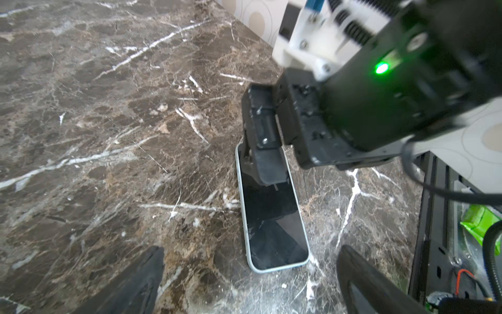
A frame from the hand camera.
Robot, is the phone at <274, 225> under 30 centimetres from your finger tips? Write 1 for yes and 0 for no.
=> 1
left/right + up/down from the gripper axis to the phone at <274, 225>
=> 3.2 centimetres to the right, then 7.3 centimetres down
